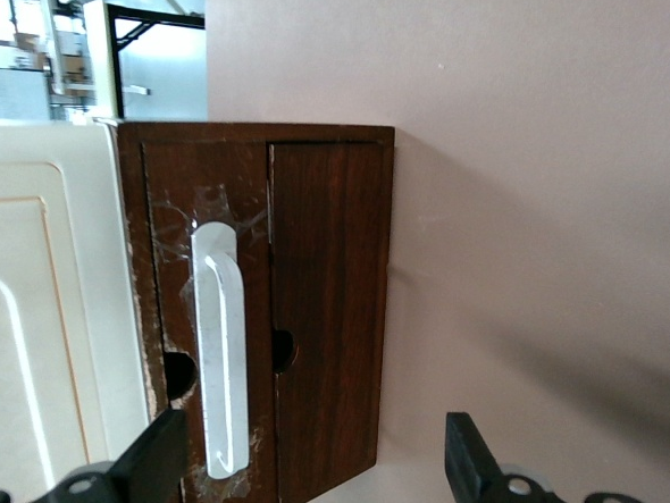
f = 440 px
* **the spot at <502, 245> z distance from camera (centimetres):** 29.6
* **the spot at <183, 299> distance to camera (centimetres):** 30.8
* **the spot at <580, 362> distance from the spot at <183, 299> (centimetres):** 26.1
